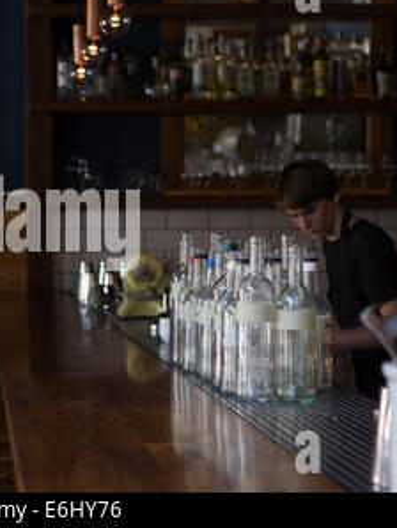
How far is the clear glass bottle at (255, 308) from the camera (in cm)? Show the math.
Endpoints: (255, 236), (255, 400)
Real size ≈ 35.9 cm
Size in the image = 400 − 236 = 164 px
Focal length ≈ 1090 px
Distance = focal length × real size ÷ size in the image = 1090 × 35.9 ÷ 164 = 238.6 cm
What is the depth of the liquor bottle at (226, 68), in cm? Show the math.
Endpoints: (223, 37), (223, 100)
Real size ≈ 33.2 cm
Size in the image = 100 − 37 = 63 px
Distance = focal length × real size ÷ size in the image = 1090 × 33.2 ÷ 63 = 574.4 cm
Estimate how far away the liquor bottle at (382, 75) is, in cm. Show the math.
Endpoints: (384, 50), (384, 100)
Real size ≈ 26.0 cm
Size in the image = 100 − 50 = 50 px
Distance = focal length × real size ÷ size in the image = 1090 × 26.0 ÷ 50 = 566.8 cm
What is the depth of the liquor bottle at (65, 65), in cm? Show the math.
Endpoints: (64, 40), (65, 98)
Real size ≈ 29.9 cm
Size in the image = √((65 − 64)² + (98 − 40)²) = 58 px
Distance = focal length × real size ÷ size in the image = 1090 × 29.9 ÷ 58 = 561.9 cm
